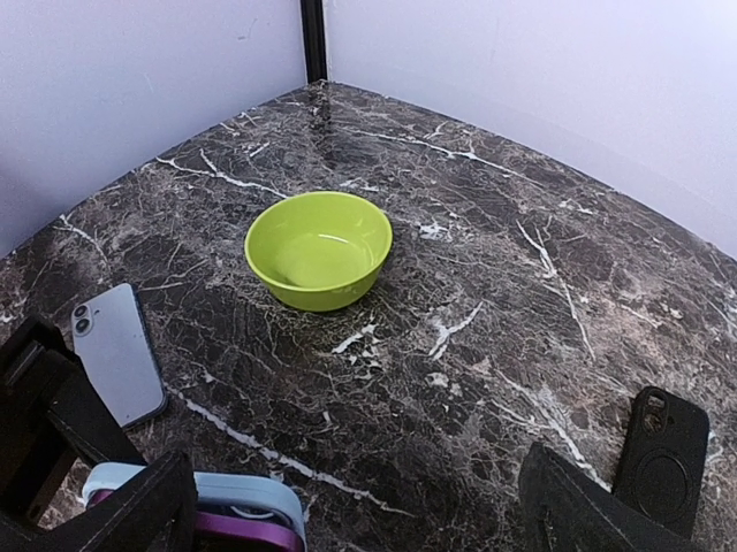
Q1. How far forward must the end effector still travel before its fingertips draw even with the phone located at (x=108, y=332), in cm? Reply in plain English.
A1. Moving straight along its axis, the tool tip reaches the level of the phone located at (x=108, y=332) after 18.0 cm.

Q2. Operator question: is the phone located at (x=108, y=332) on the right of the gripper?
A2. Nope.

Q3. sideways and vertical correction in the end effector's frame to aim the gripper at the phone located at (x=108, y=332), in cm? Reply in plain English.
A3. The alignment correction needed for the phone located at (x=108, y=332) in gripper coordinates is 21.6 cm to the left and 8.2 cm down.

